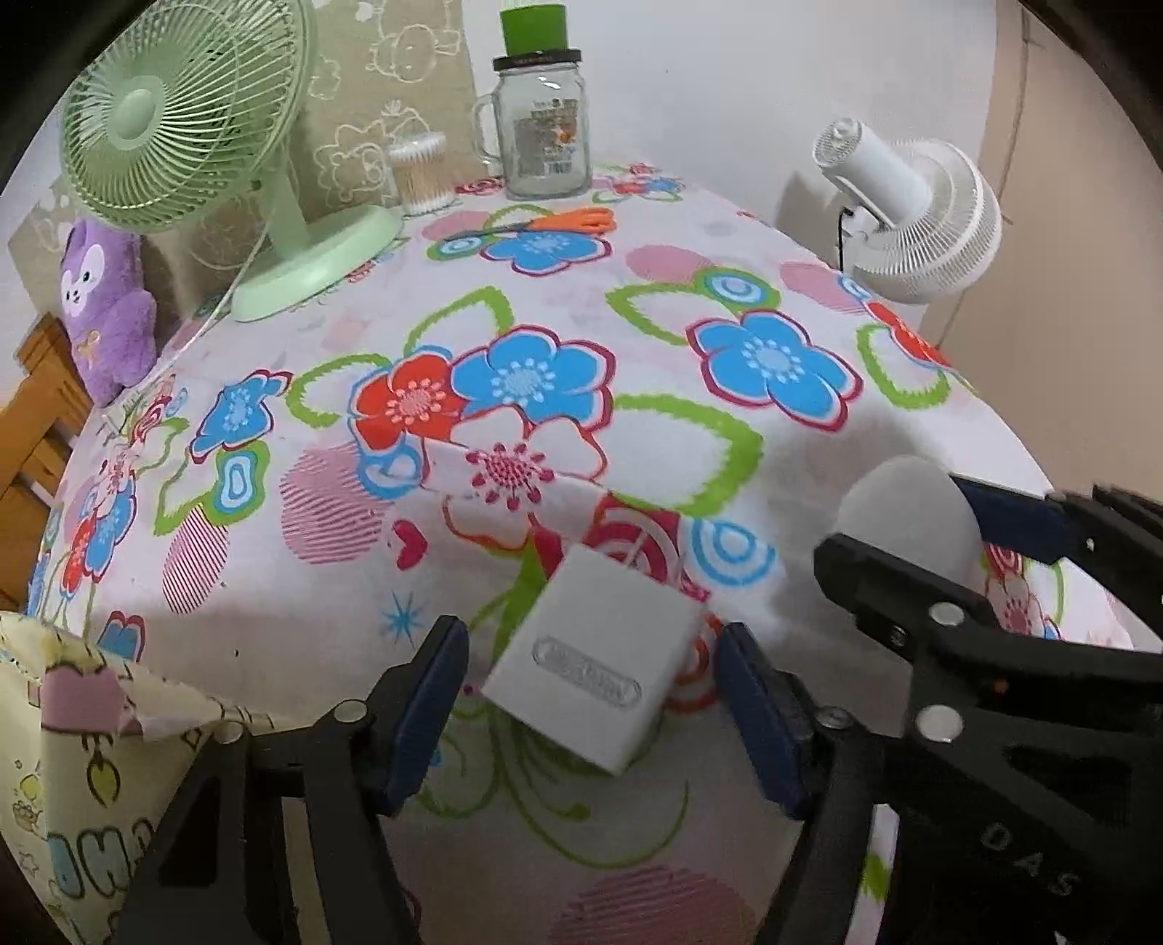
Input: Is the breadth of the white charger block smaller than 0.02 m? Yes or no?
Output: No.
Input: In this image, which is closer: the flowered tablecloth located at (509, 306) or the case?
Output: The case.
